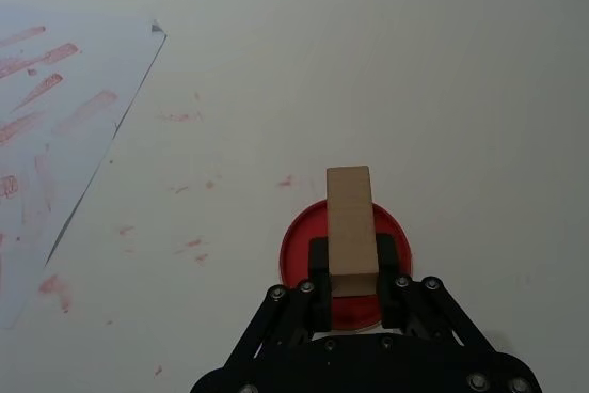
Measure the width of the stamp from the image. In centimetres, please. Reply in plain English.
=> Looks like 1.8cm.
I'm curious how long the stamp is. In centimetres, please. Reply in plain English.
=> I'd say 5.0cm.
